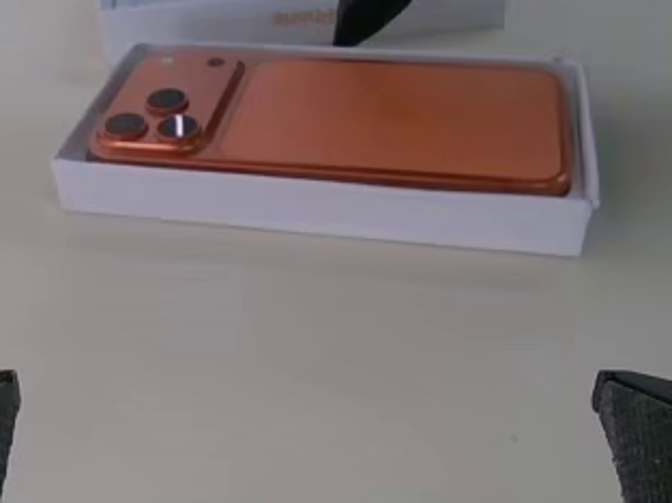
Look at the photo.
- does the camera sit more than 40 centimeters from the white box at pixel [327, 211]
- nope
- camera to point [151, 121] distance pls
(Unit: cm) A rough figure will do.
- 29 centimeters
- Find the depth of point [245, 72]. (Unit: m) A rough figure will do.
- 0.32 meters
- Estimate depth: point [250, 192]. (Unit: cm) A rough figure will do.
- 27 centimeters
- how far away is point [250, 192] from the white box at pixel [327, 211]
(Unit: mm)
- 25 millimeters
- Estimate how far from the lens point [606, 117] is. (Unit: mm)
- 335 millimeters
